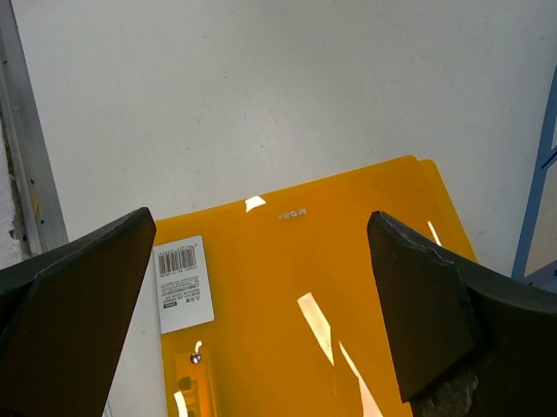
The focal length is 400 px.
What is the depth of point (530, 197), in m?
0.318
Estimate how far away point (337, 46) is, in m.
0.418
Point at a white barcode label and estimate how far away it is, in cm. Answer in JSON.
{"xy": [181, 275], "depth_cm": 32.2}
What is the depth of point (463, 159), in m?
0.343
